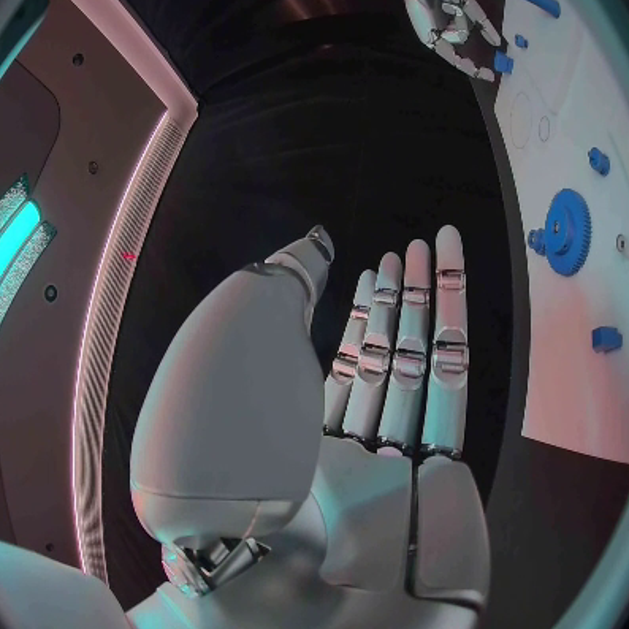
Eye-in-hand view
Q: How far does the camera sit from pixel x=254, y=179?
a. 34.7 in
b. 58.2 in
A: a. 34.7 in
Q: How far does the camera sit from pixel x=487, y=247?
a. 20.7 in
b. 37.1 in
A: a. 20.7 in
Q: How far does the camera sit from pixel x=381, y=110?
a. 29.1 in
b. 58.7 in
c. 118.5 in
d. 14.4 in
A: a. 29.1 in
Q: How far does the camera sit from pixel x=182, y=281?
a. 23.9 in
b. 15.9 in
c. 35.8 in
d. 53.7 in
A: c. 35.8 in
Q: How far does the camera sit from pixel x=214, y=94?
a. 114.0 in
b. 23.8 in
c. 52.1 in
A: c. 52.1 in
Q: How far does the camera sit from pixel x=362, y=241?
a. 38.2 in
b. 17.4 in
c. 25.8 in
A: c. 25.8 in
